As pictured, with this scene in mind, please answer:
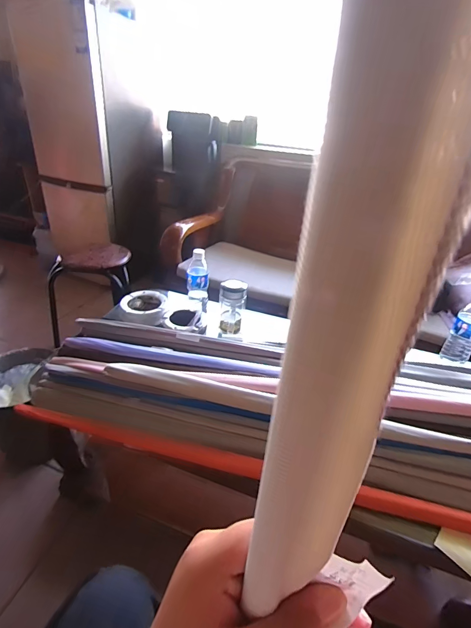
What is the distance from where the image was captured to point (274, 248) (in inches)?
88.37

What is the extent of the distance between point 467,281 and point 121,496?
1508mm

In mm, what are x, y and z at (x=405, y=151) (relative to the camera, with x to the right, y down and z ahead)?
(33, -31, 63)

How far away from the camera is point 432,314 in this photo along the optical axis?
138.9cm

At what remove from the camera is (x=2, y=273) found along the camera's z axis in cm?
217.9

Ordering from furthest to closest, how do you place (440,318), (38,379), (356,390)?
(440,318)
(38,379)
(356,390)

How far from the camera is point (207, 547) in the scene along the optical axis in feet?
0.557

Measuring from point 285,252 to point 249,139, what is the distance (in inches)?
29.35

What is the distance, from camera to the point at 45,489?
1007 mm

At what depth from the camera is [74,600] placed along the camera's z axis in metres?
0.433

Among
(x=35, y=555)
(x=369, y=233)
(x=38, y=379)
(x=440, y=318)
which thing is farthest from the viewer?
(x=440, y=318)

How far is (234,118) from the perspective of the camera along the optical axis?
5.944 ft

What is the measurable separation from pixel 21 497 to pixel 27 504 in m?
0.043

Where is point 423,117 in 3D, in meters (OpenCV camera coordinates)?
(0.034, -0.036, 0.060)

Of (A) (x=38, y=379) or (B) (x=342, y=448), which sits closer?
(B) (x=342, y=448)

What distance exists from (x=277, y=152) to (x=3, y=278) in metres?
1.971

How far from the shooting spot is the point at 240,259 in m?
1.656

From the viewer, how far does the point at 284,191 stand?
2060mm

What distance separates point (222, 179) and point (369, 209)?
1997 millimetres

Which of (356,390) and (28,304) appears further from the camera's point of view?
(28,304)

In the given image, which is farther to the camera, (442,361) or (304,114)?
(304,114)

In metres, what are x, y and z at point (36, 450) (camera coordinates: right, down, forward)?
(-0.609, 0.416, 1.020)

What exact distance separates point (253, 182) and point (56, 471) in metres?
1.729
